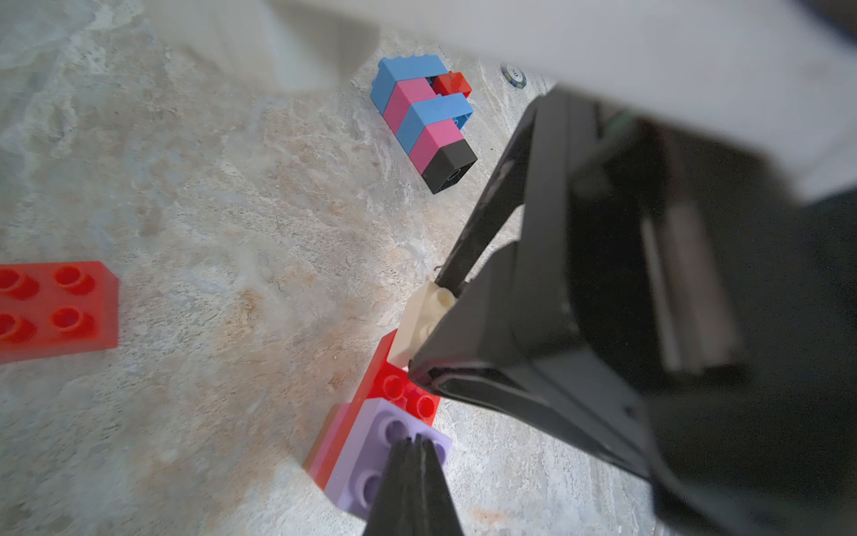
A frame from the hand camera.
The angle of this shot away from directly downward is 37 deg.
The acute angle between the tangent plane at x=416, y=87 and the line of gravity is 87 deg.
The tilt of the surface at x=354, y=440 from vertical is 1 deg.
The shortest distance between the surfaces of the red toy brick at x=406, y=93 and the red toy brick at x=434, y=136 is 0.7 in.
